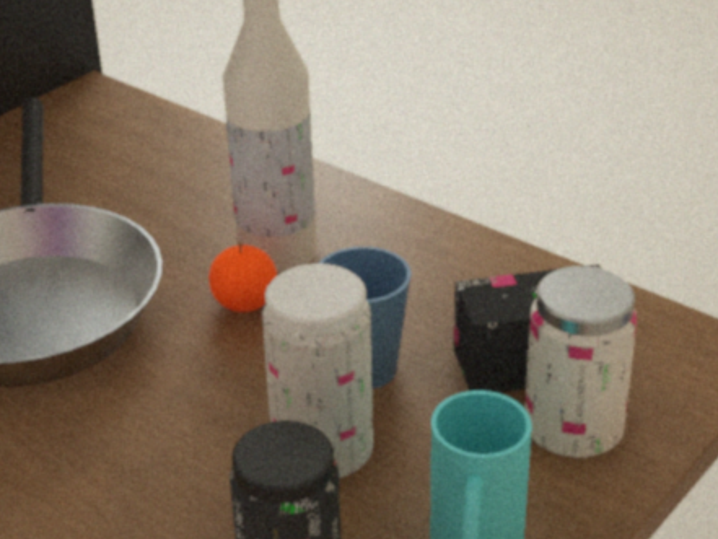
**Check whether the distance from the camera to the pan located at <25, 285> is below 0.51 meters. (yes/no)**
No

**camera distance: the jar located at <580, 360> less than the point at <23, 176>? (yes/no)**
Yes

**At what distance from the camera does the point at <241, 82> appear?**
1.15 meters

**is the point at <65, 302> nearer to camera compared to the point at <583, 241>
(yes/no)**
Yes

**From this vantage point, how far off is the point at <28, 437>?**
1.07 meters

